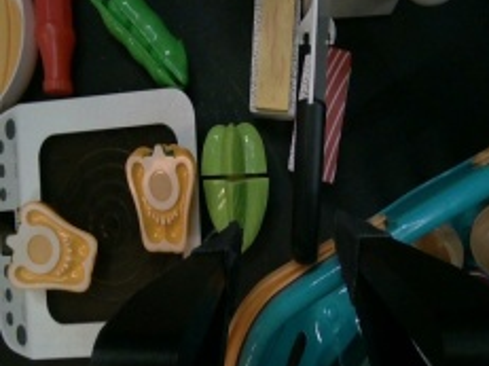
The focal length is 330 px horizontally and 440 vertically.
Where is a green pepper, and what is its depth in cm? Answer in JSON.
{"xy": [240, 168], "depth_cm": 25.4}
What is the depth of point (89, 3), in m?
0.298
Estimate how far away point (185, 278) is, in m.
0.095
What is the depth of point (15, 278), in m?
0.243
